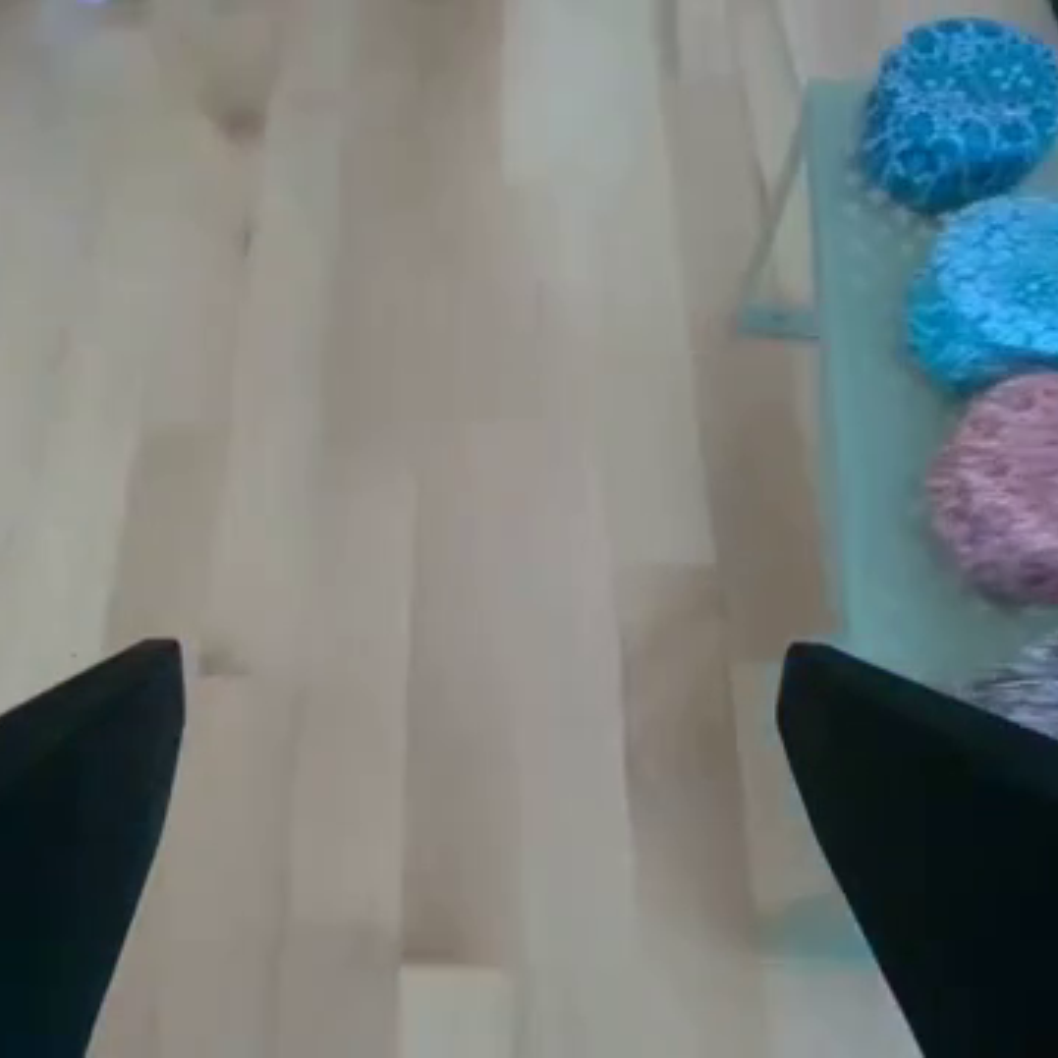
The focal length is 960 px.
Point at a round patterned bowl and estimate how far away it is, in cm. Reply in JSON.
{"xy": [974, 89], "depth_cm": 31.6}
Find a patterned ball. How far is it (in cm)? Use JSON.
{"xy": [1027, 305], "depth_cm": 28.2}
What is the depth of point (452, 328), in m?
0.501
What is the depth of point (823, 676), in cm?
9.8
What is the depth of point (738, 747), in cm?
40.2
